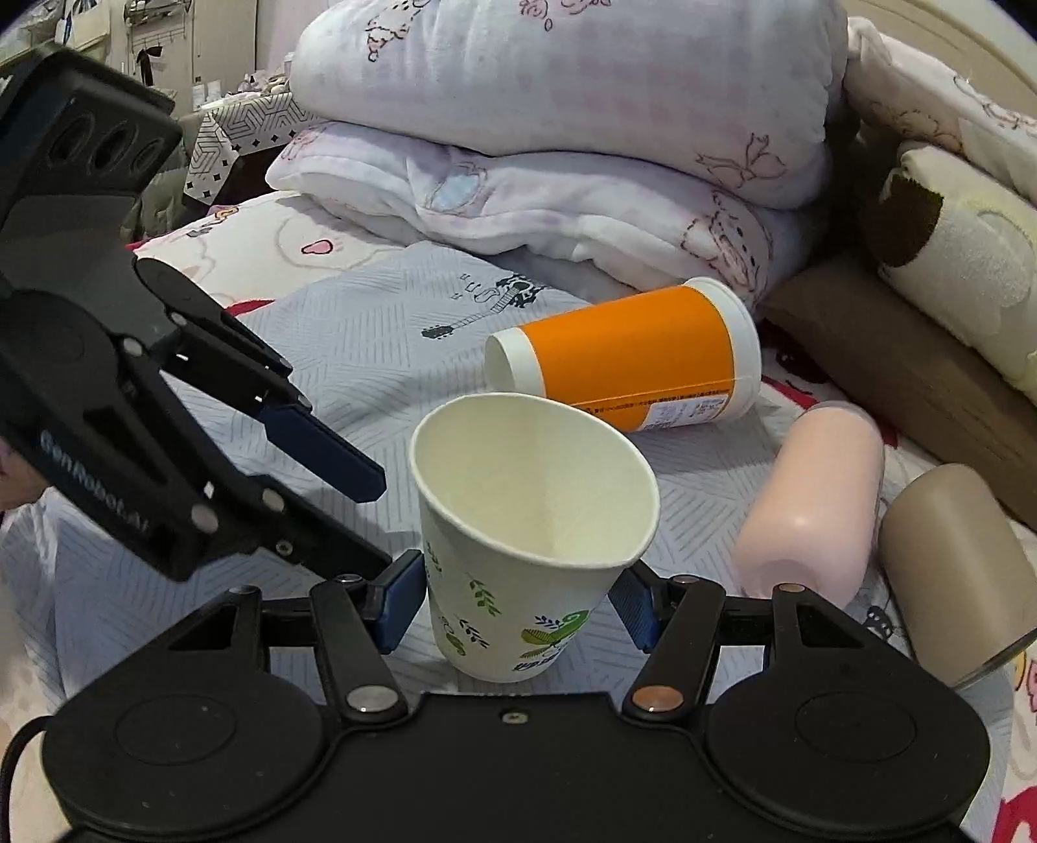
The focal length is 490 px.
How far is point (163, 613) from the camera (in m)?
0.157
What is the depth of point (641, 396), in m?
0.227
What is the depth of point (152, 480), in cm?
8.2
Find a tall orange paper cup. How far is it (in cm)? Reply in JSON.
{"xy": [675, 355], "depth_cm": 22.6}
